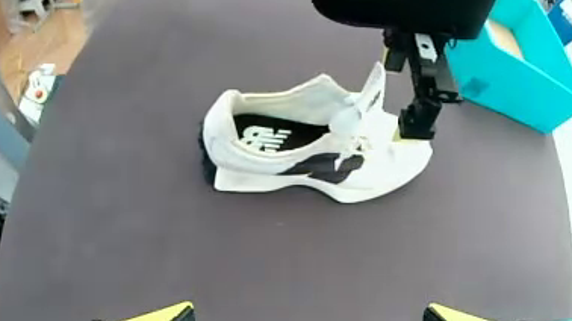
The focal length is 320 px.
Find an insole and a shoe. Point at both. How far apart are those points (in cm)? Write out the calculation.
Insole: pixel (264, 132), depth ≈ 36.3 cm
Shoe: pixel (297, 138), depth ≈ 37.4 cm
Offset across the image ≈ 3.9 cm
Depth offset = 37.4 - 36.3 = 1.1 cm
Straight-line distance = sqrt(offset across the image^2 + depth offset^2) = sqrt(3.9^2 + 1.1^2) = 4.1 cm
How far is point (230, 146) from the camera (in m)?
0.30
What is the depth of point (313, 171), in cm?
34.6
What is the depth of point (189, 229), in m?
0.35
